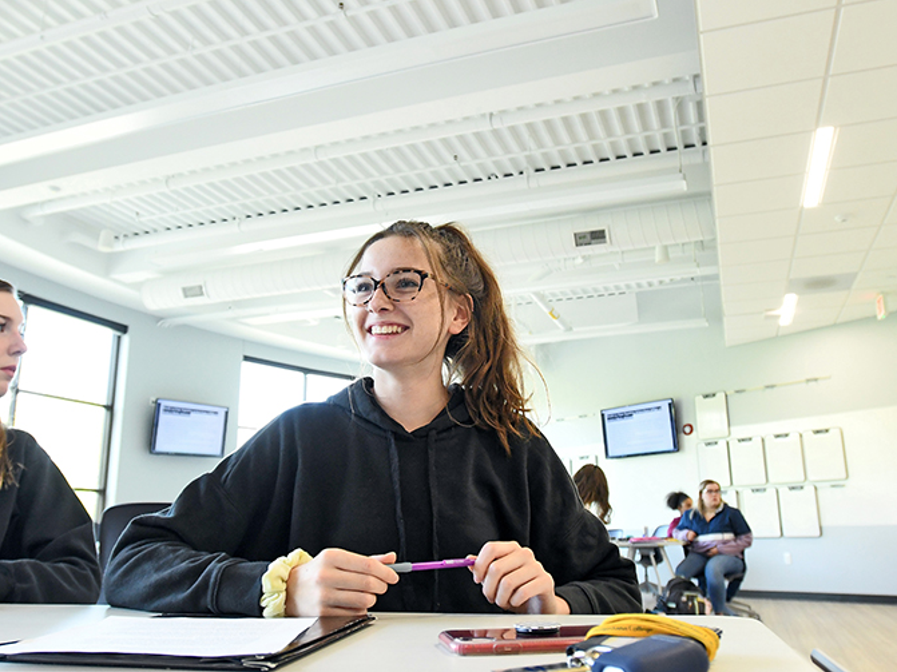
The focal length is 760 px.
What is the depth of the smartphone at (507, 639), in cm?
73.7
